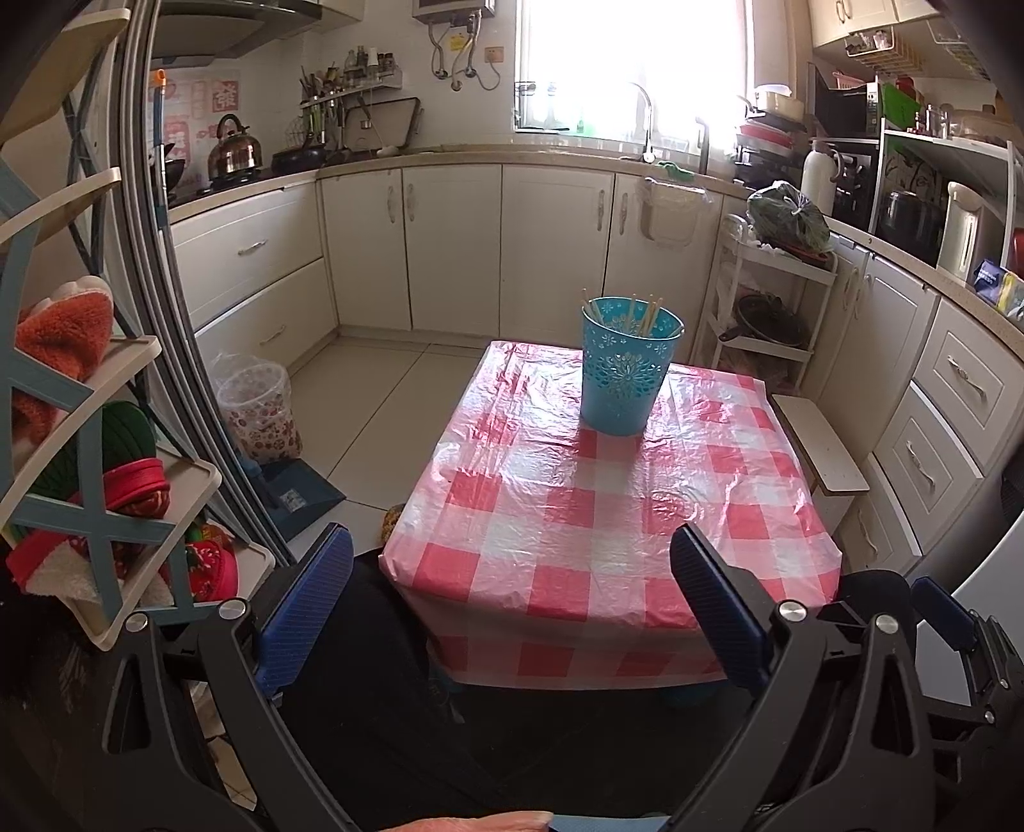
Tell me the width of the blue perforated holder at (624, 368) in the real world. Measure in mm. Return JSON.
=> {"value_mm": 111}
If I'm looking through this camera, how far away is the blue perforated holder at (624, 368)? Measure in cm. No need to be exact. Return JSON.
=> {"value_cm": 46}
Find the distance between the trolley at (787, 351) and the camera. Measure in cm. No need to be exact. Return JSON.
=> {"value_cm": 101}
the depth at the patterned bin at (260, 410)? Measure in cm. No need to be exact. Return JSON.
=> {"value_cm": 89}
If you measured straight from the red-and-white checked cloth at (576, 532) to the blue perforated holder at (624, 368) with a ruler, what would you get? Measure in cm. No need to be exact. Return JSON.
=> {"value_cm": 20}
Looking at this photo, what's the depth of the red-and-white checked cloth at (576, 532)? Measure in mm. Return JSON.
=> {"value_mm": 401}
